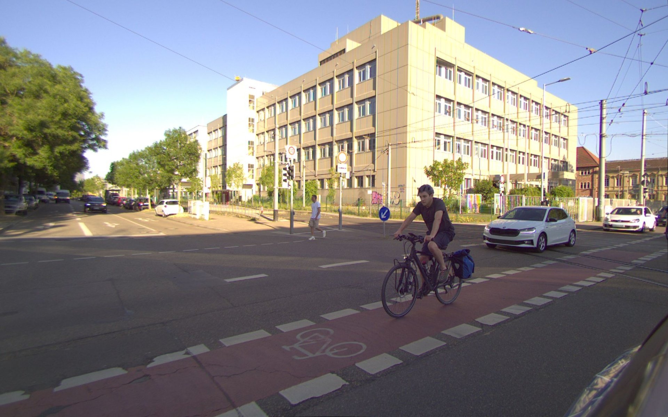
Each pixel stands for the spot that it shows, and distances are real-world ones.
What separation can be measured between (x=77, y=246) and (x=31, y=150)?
18120 mm

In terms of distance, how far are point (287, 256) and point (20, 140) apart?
2405 centimetres

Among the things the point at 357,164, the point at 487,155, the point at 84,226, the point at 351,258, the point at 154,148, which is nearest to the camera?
the point at 351,258

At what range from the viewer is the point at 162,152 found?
29.4 m

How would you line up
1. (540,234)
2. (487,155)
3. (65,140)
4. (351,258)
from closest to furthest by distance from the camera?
1. (351,258)
2. (540,234)
3. (65,140)
4. (487,155)

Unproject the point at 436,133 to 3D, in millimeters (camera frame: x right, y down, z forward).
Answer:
(14390, -9198, 46599)

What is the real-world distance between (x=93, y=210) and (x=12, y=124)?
54.7ft

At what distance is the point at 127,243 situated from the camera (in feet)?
41.9

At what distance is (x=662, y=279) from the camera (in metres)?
6.92

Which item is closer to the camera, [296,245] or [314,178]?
[296,245]

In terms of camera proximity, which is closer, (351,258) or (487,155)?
(351,258)

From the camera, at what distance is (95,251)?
414 inches

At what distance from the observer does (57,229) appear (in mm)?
16962

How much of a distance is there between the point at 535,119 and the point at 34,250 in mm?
70710

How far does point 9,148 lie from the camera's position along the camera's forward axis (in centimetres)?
2181

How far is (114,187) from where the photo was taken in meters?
71.7

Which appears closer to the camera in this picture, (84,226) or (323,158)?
(84,226)

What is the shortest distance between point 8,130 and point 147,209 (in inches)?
839

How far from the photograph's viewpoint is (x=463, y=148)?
157ft

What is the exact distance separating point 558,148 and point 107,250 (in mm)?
78937

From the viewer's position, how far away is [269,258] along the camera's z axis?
940 centimetres

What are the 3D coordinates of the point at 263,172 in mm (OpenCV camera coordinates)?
(-9740, -4577, 51226)

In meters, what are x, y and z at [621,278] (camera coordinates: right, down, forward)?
(5.89, 1.44, 6.95)
